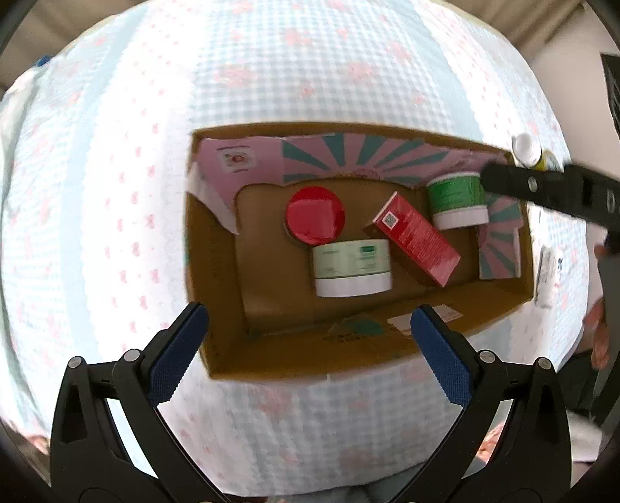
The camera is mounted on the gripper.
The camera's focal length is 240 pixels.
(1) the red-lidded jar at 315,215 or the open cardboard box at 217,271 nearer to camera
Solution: open cardboard box
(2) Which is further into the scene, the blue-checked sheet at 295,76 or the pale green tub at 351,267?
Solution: blue-checked sheet
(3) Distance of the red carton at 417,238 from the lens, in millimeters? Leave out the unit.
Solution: 217
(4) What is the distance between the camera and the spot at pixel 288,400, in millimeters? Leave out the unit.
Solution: 229
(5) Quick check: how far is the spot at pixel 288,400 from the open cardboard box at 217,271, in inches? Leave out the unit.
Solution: 6.5
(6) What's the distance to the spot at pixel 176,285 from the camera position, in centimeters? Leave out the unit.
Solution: 22.5
